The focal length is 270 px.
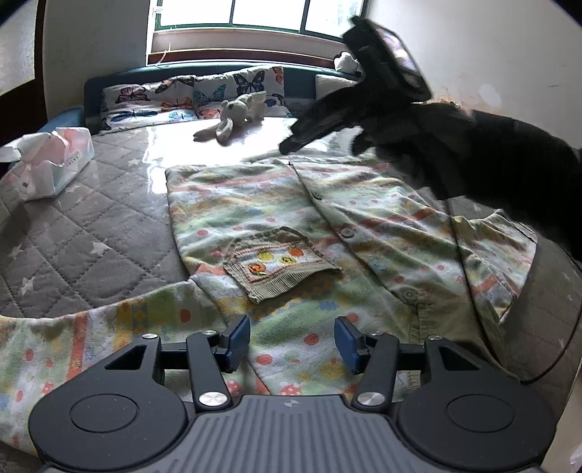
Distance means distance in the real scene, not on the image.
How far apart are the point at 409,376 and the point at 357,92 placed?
0.226 meters

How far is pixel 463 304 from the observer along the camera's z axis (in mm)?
204

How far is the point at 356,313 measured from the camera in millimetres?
189

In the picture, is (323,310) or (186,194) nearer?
(323,310)

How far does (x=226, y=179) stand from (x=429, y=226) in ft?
0.825

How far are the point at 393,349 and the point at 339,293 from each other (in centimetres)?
11.3

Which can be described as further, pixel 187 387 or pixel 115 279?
pixel 115 279

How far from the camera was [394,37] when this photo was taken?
7.48 inches

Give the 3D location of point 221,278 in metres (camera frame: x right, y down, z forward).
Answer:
(-0.052, 0.016, 0.191)

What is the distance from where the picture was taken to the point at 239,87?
1399 mm

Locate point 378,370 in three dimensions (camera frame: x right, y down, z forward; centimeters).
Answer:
(2.6, 3.5, 7.4)

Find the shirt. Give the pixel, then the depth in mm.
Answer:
(291, 222), 262 mm

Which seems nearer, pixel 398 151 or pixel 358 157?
pixel 398 151

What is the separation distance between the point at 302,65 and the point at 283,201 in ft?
6.354

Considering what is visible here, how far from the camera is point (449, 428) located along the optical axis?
4.3 cm

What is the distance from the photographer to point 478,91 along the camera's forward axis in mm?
1314

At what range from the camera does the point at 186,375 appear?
0.133 m

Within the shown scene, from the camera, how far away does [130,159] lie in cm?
32.9
